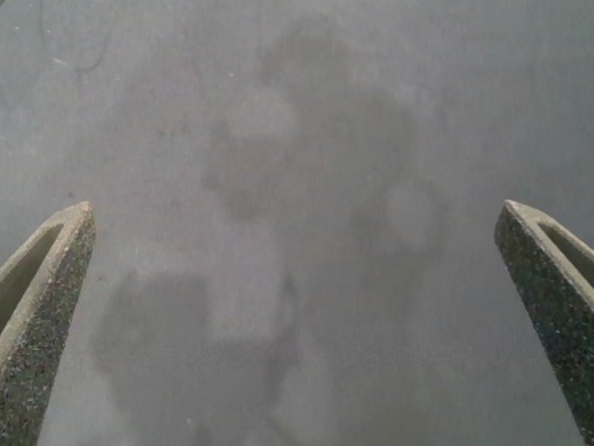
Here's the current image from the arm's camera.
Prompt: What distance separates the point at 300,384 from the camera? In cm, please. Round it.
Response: Around 35 cm.

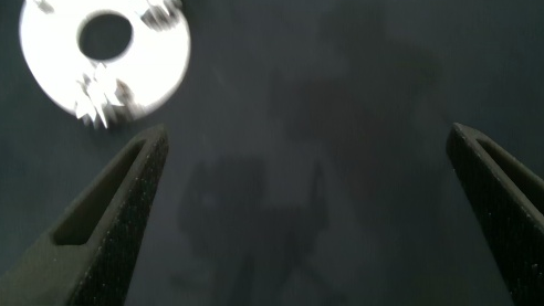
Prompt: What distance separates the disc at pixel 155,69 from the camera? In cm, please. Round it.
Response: Around 31 cm.

